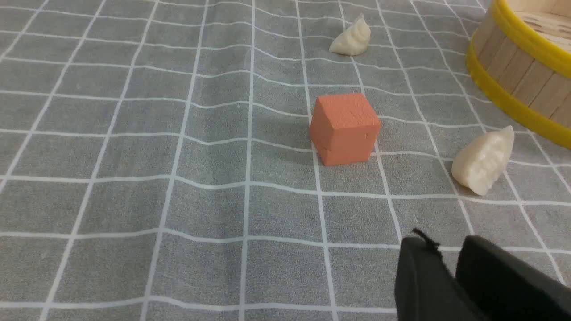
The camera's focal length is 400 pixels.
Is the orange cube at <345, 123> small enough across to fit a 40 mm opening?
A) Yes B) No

B) No

